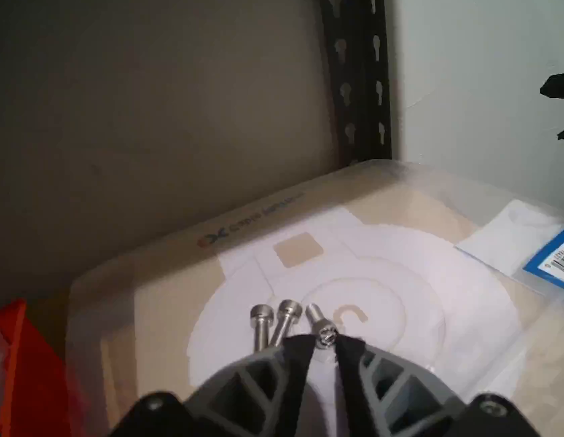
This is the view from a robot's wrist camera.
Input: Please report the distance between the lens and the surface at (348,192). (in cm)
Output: about 21.7 centimetres
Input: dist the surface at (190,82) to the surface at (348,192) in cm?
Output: about 15.4 centimetres
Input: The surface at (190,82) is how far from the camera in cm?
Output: about 26.4 centimetres
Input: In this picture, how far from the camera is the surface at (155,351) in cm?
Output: about 13.8 centimetres
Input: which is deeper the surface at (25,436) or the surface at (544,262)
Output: the surface at (544,262)
